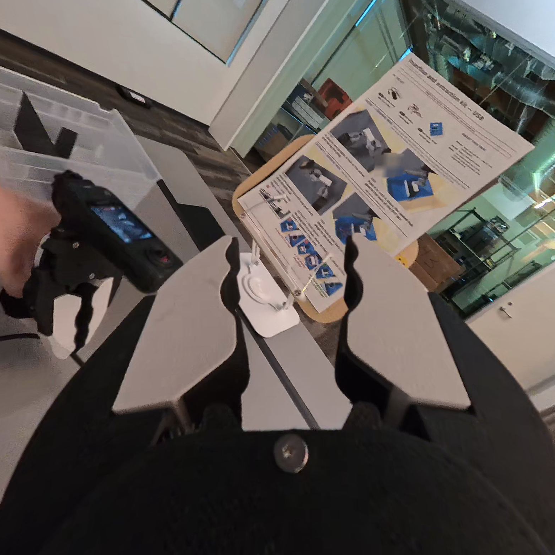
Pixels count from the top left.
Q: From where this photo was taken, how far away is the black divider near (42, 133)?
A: 46.4 centimetres from the camera.
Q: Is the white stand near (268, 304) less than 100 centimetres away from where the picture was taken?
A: Yes.
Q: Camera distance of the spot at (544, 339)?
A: It's about 309.5 centimetres away.
